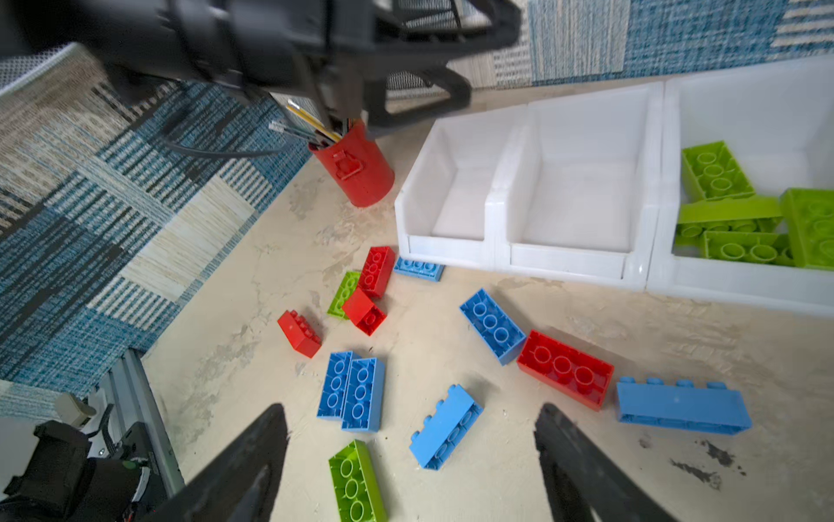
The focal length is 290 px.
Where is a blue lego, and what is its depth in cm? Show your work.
Pixel: (447, 426)
Edge pixels: (418, 462), (469, 396)
Span in pixels = √((469 − 418)² + (462 − 396)²) = 83 px
Physical span ≈ 6.3 cm
Distance = focal length × physical span ÷ span in pixels = 290 × 6.3 ÷ 83 = 22.0 cm
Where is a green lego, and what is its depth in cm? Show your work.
Pixel: (352, 278)
Edge pixels: (337, 317), (350, 271)
Span in pixels = √((350 − 337)² + (317 − 271)²) = 48 px
Physical span ≈ 6.2 cm
Distance = focal length × physical span ÷ span in pixels = 290 × 6.2 ÷ 48 = 37.5 cm
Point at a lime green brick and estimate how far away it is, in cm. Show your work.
Pixel: (352, 468)
Edge pixels: (334, 490), (376, 479)
Span in pixels = √((376 − 334)² + (490 − 479)²) = 43 px
Physical span ≈ 4.0 cm
Distance = focal length × physical span ÷ span in pixels = 290 × 4.0 ÷ 43 = 27.0 cm
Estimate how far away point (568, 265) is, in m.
0.26
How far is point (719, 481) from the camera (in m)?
0.18
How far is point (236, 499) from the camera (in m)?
0.07
